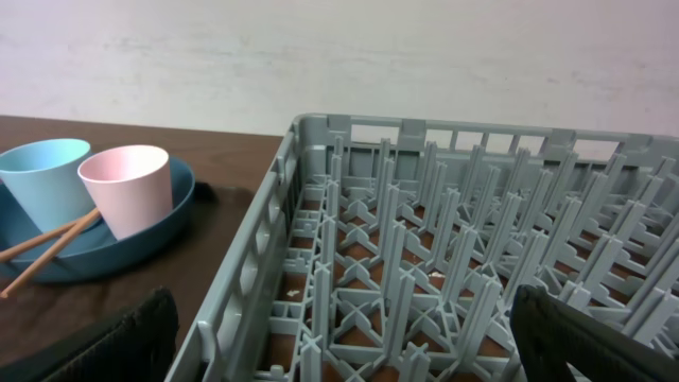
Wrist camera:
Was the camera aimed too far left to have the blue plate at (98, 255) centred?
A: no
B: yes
A
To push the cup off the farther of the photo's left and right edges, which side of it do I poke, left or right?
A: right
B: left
B
